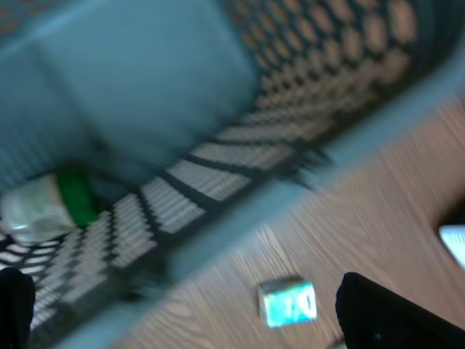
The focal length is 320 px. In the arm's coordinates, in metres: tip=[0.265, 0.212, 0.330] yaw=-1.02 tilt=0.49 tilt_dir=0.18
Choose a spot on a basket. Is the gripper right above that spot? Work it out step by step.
Basket: at (216, 98)
Where the gripper would land: (136, 196)
Offset right in the picture ≈ 0.101 m
Offset up in the picture ≈ 0.129 m
Picture right, in the arm's axes = (cos(yaw), sin(yaw)) = (cos(-1.02), sin(-1.02)) = (0.523, -0.852)
Picture up, in the arm's axes = (-sin(yaw), cos(yaw)) = (0.852, 0.523)
Move = offset right * picture right + offset up * picture up = 0.101 * (0.523, -0.852) + 0.129 * (0.852, 0.523) = (0.163, -0.019) m
Goal = tip + move = (0.265, 0.212) + (0.163, -0.019) = (0.428, 0.193) m
Length of the move = sqrt(0.163^2 + (-0.019)^2) = 0.164 m
Lined up (within 0.02 m)? 0.164 >= 0.02, so no
